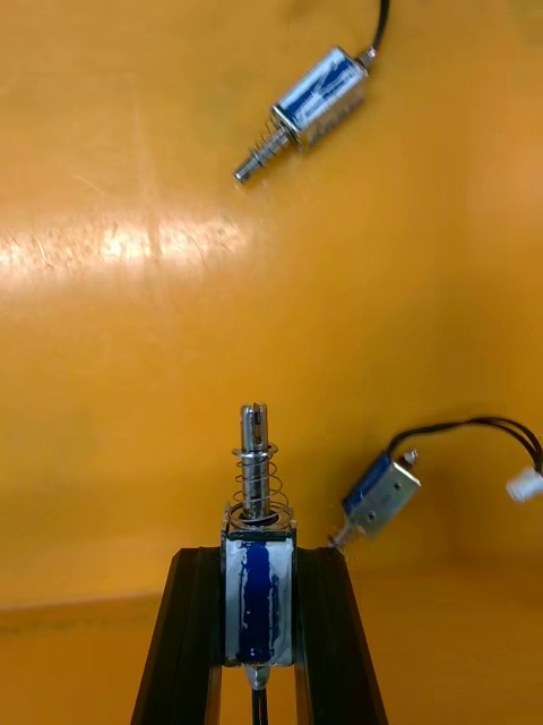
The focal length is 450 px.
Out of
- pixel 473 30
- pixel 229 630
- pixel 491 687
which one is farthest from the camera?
pixel 473 30

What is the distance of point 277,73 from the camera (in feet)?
0.52

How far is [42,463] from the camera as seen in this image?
179 mm

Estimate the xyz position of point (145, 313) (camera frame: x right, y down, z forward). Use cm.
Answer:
(-4.4, -1.5, 17.1)

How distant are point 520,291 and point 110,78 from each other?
173 millimetres

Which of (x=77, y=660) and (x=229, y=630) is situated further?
(x=77, y=660)

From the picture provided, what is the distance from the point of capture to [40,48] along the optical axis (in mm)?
158

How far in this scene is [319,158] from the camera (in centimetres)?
16.4

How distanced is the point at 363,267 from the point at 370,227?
0.01m

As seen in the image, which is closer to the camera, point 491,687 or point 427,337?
point 491,687

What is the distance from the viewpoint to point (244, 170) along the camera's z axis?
0.15 m

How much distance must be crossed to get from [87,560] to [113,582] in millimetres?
15

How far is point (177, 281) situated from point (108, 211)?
36 millimetres

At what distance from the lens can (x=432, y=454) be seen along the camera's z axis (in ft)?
0.59

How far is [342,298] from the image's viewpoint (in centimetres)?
17.1

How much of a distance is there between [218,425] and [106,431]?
0.04 meters

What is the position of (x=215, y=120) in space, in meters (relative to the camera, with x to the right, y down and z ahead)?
(-0.017, -0.084, 0.162)

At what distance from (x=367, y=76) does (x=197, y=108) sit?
60mm

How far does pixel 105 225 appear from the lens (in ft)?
0.55

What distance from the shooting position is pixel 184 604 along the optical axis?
0.08m

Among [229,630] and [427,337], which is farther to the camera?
[427,337]

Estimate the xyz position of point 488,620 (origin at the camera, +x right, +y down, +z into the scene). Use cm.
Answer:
(8.2, 9.6, 15.8)

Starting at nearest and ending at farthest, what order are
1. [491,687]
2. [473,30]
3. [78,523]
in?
[491,687] → [473,30] → [78,523]
